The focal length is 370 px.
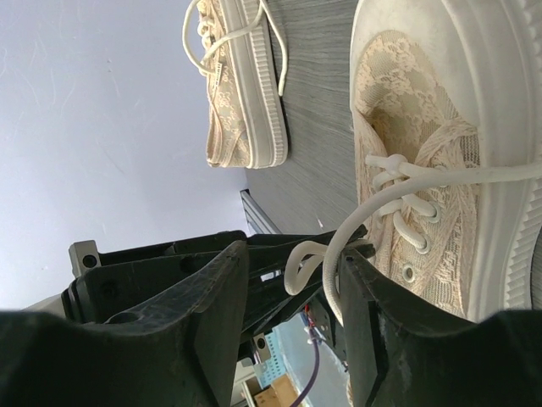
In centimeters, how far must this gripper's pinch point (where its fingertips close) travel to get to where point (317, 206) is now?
26.3

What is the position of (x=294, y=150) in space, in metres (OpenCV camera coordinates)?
(0.027, -0.061, 0.420)

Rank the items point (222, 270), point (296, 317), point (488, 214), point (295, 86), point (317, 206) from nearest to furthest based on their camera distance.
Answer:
point (222, 270)
point (488, 214)
point (295, 86)
point (317, 206)
point (296, 317)

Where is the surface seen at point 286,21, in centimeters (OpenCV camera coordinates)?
(1.5, -16.4, 33.0)

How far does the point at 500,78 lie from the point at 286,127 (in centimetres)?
31.5

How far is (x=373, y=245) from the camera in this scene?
6.84 inches

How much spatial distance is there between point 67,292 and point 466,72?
17.9 centimetres

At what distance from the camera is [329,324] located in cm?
48.0

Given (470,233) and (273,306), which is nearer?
(470,233)

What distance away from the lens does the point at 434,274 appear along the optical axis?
148 mm

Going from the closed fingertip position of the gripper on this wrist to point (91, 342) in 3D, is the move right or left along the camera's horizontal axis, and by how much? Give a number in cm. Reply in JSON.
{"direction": "left", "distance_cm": 2.9}

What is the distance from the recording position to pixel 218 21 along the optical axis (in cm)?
37.0

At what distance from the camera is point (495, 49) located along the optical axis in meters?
0.11

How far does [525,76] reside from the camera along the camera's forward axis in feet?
0.36

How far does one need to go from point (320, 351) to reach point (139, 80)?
550mm

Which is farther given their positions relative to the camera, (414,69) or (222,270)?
(414,69)

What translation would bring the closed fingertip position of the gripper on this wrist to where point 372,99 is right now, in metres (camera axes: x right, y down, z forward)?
(0.039, -0.066, 0.021)

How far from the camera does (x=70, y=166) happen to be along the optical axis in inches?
26.30

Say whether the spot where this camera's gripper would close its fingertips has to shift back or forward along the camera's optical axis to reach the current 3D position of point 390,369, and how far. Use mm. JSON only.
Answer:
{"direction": "back", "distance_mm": 90}

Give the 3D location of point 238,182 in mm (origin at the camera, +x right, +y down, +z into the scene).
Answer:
(-68, -45, 798)

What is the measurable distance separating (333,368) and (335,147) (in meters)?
0.38

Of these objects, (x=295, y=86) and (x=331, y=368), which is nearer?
(x=295, y=86)

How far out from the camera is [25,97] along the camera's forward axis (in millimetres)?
605

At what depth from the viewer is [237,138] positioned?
0.41m

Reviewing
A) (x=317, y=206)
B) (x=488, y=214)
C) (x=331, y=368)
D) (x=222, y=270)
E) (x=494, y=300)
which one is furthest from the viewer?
(x=331, y=368)

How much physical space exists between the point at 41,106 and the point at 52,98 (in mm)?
21

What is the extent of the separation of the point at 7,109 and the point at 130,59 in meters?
0.20
